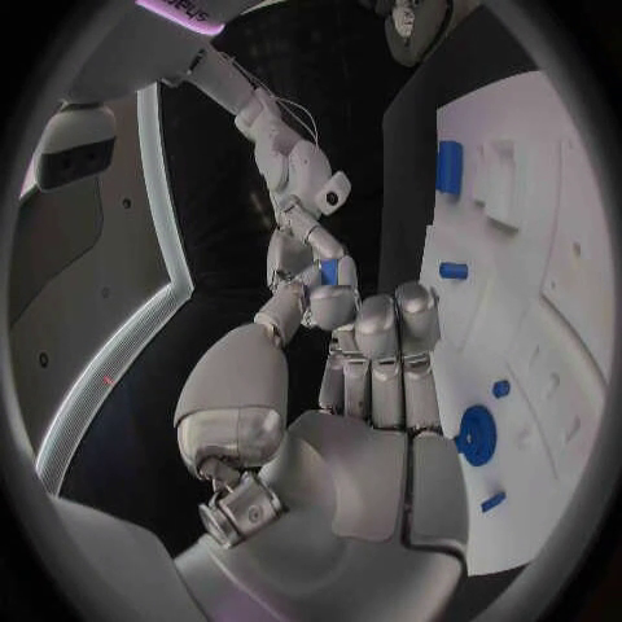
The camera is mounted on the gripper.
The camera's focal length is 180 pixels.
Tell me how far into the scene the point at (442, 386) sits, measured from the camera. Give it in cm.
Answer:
Approximately 24.8 cm
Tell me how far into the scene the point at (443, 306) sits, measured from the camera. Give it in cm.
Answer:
Approximately 23.7 cm
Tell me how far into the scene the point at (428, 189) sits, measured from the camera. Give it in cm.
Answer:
Approximately 27.9 cm
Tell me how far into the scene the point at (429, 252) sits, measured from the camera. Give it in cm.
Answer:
Approximately 27.5 cm
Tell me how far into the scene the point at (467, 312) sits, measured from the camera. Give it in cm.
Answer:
Approximately 18.1 cm
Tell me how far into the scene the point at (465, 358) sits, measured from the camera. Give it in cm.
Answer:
Approximately 19.0 cm
